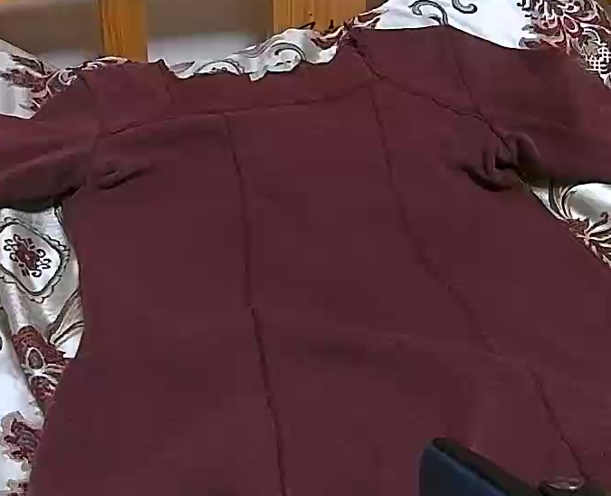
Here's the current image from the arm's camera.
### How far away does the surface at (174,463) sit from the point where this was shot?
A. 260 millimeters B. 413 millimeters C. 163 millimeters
A

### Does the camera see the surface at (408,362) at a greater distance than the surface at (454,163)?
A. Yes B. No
B

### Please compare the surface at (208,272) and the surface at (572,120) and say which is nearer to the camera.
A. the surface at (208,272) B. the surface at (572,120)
A

